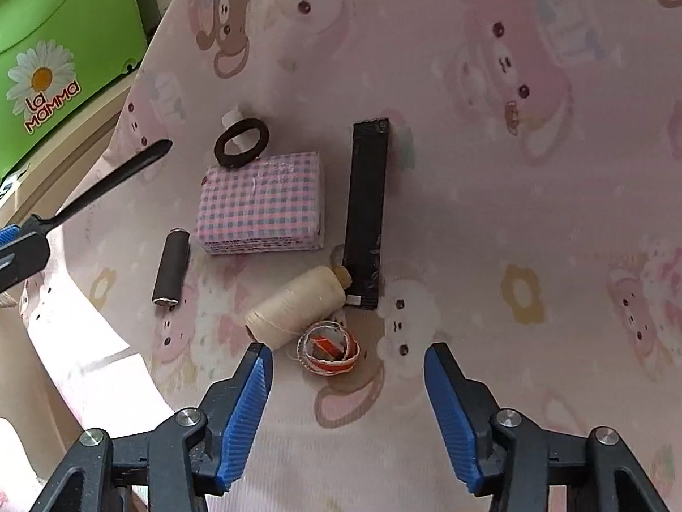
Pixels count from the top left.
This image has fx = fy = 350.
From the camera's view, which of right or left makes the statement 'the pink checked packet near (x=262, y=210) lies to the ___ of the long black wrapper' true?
left
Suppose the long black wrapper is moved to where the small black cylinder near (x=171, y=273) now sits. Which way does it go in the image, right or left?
left
